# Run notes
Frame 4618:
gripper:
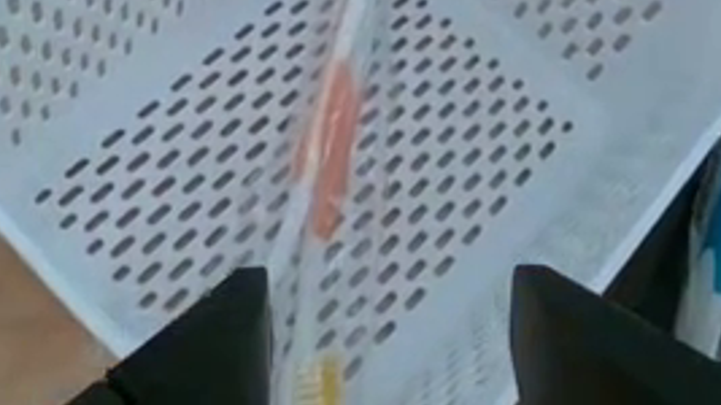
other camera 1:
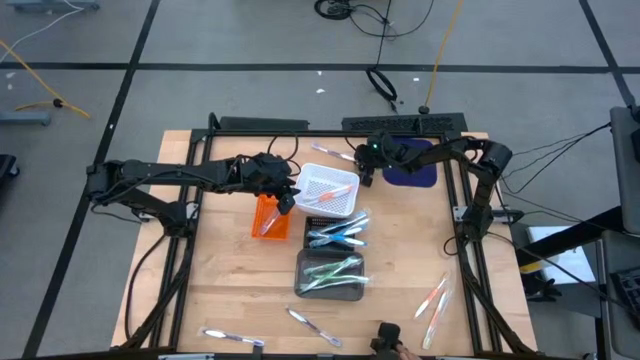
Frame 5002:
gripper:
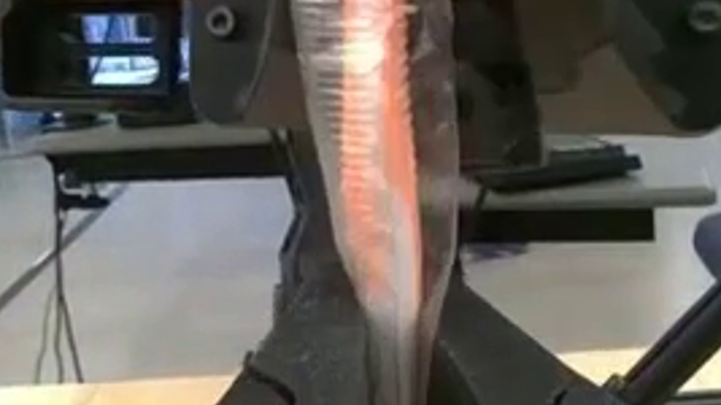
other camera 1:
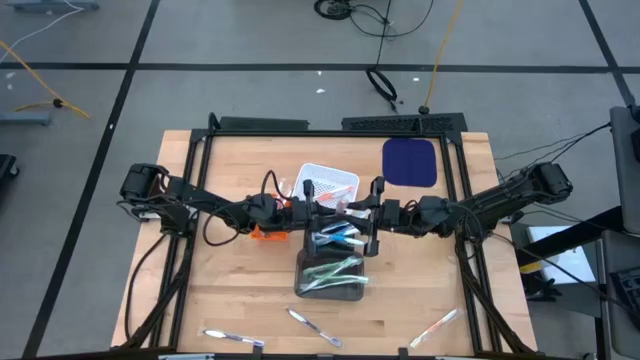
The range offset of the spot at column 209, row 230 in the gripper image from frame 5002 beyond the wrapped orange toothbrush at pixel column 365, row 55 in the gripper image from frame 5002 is 373 cm.
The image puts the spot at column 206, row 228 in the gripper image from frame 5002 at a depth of 386 cm.
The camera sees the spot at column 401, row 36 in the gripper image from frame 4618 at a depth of 30 cm.
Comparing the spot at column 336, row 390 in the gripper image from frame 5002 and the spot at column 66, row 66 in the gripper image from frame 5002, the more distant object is the spot at column 66, row 66 in the gripper image from frame 5002.
